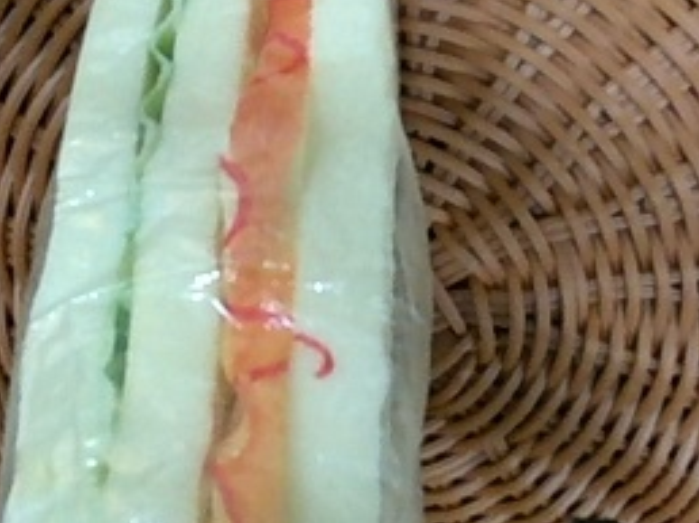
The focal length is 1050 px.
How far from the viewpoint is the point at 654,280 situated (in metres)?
0.210

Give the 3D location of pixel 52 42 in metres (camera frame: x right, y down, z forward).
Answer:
(-0.059, -0.044, 0.208)

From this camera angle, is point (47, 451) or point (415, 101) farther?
point (415, 101)

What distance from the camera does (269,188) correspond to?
0.146 metres

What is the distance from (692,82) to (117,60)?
0.106 metres

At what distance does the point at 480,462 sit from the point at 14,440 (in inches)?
4.61

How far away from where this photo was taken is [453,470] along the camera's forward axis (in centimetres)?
22.9

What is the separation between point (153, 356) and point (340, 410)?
2.5 centimetres

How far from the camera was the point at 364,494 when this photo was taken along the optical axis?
133 millimetres

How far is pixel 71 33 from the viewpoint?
0.207m

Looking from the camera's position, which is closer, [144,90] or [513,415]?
[144,90]

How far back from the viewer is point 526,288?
215 millimetres

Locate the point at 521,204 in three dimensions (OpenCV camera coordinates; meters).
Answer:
(0.034, -0.012, 0.208)

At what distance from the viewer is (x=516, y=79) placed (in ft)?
0.656

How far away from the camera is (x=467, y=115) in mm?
204

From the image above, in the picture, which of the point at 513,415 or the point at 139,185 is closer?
the point at 139,185

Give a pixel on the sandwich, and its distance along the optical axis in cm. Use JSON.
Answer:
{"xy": [215, 402], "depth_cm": 13.5}
